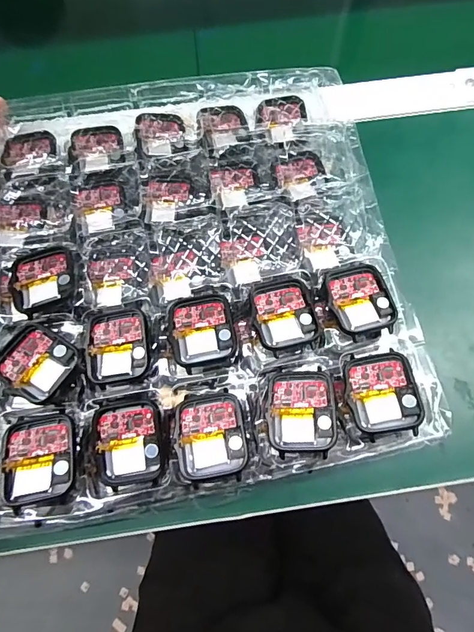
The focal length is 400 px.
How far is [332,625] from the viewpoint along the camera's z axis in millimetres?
399

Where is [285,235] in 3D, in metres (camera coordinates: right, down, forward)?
(0.033, -0.055, 0.268)

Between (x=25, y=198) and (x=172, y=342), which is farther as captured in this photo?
(x=25, y=198)

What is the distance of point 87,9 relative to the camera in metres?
0.90

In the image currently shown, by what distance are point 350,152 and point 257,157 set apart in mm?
67

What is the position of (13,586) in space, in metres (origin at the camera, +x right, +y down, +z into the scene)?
(-0.447, 0.542, 0.853)

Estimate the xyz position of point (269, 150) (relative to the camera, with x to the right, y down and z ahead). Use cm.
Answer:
(2.4, -12.1, 28.7)

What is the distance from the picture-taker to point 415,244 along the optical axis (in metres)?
0.32

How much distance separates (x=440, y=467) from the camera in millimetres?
269

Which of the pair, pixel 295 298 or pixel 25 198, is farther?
pixel 25 198

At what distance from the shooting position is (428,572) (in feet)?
2.86

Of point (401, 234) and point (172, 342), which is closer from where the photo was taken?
point (172, 342)

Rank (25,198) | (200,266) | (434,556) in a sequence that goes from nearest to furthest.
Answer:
1. (200,266)
2. (25,198)
3. (434,556)

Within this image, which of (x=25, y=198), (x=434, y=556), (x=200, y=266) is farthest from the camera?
(x=434, y=556)

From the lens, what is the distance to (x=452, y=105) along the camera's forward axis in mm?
347

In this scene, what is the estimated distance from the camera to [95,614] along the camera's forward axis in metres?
0.87

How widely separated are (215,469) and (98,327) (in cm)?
11.0

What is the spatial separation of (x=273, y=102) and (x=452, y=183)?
0.17 m

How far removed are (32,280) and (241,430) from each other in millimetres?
163

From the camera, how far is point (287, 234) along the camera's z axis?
26.8 cm

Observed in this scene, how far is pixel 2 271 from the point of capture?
26.9 centimetres

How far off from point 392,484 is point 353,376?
0.09 metres

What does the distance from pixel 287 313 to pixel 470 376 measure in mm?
148
